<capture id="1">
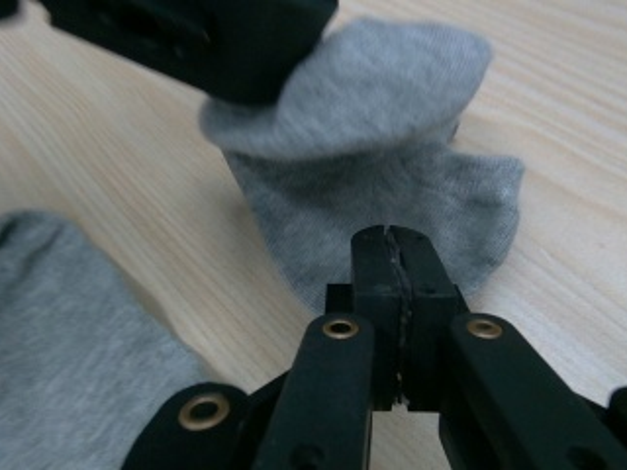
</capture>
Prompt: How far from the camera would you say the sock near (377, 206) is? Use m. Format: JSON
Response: {"value_m": 0.120}

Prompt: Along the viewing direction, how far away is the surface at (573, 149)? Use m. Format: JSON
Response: {"value_m": 0.144}

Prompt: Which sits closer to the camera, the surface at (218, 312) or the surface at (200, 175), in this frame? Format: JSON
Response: {"value": "surface at (218, 312)"}

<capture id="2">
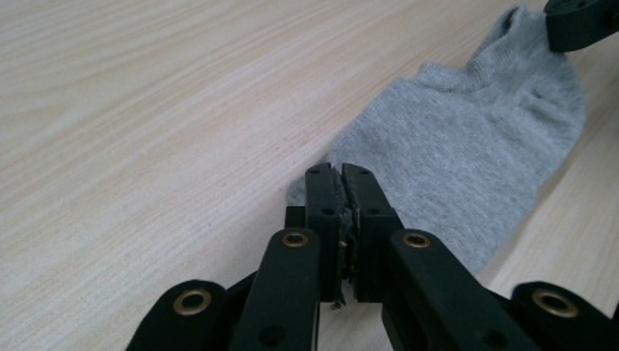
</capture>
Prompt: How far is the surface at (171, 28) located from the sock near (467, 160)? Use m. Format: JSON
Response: {"value_m": 0.185}

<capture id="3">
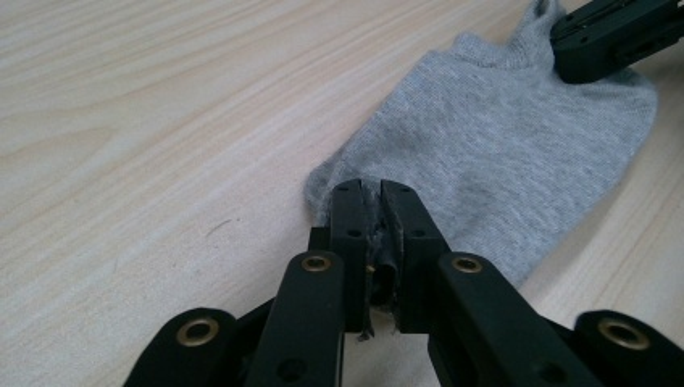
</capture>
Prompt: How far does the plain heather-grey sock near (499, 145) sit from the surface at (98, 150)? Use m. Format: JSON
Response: {"value_m": 0.144}

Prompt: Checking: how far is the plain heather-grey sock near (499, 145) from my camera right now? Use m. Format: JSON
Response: {"value_m": 0.122}

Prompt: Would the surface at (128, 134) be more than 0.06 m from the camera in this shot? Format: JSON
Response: {"value": true}

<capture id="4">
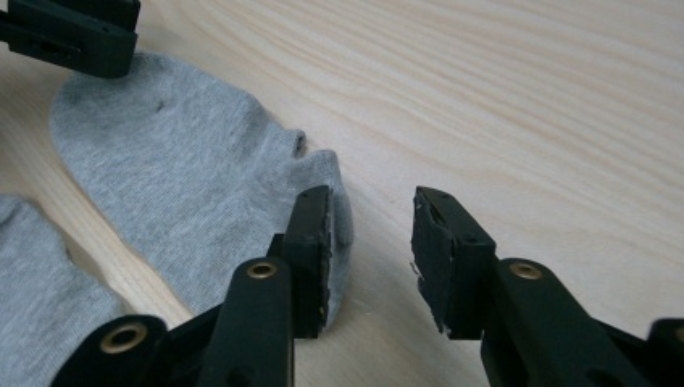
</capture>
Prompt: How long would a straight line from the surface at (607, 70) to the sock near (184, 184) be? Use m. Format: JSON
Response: {"value_m": 0.197}

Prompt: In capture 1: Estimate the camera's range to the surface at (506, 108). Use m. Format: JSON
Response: {"value_m": 0.157}

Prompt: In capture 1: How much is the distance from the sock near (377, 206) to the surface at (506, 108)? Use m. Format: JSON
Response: {"value_m": 0.078}

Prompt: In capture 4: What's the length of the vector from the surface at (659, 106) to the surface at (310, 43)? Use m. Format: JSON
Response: {"value_m": 0.164}

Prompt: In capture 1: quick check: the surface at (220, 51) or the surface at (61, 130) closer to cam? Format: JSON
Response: {"value": "surface at (220, 51)"}

